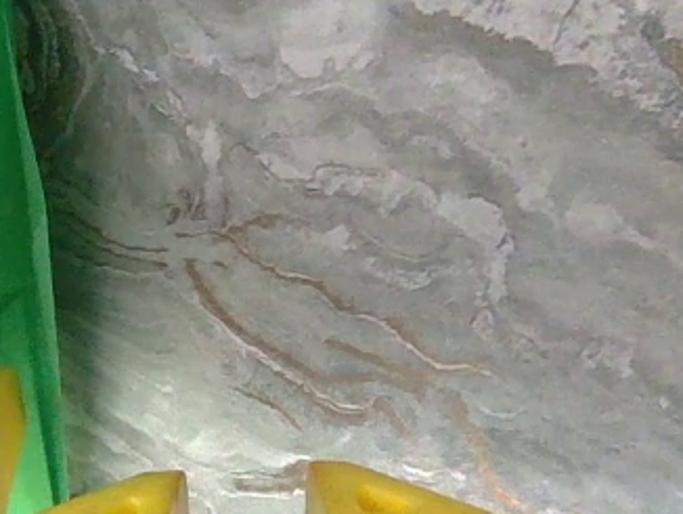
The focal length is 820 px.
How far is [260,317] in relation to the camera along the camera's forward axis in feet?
0.560

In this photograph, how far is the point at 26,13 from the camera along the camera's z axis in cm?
20.0

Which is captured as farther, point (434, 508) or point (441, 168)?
point (441, 168)

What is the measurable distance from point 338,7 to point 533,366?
0.070m

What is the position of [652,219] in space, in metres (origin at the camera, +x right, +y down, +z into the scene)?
(0.044, -0.006, 0.123)

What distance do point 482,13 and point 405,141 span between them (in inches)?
0.99

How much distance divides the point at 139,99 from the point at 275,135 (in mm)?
41

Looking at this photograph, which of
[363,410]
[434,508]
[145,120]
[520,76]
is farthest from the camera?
[145,120]

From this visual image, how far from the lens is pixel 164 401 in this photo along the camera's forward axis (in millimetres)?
193

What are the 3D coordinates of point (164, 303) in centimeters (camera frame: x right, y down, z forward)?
(-4.1, 1.1, 18.7)

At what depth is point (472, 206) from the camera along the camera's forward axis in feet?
0.456

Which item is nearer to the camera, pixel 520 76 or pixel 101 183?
pixel 520 76

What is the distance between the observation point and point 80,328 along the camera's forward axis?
20.8 cm

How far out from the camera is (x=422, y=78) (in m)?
0.140

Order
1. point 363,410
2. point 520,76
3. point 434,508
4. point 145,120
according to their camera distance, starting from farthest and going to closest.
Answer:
point 145,120
point 363,410
point 520,76
point 434,508

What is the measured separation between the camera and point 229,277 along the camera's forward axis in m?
0.174

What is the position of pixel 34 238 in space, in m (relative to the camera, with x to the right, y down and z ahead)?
(-0.079, -0.005, 0.202)

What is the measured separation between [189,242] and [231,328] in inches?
0.83

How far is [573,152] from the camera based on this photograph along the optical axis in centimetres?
12.8

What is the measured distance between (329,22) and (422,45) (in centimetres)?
2.0

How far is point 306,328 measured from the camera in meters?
0.164

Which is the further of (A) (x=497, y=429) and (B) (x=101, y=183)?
(B) (x=101, y=183)

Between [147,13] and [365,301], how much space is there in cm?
8.0
